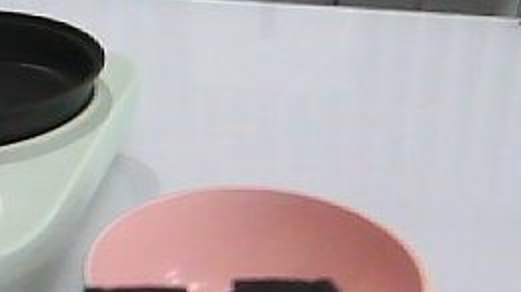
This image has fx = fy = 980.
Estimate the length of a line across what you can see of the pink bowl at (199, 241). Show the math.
Physical size ~ 13.1 cm
Edges: (87, 257), (422, 272)
Size in the image = sqrt((422 - 87)**2 + (272 - 257)**2) = 335 px
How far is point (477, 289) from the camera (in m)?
0.48
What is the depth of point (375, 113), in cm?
68.4
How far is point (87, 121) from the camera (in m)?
0.50
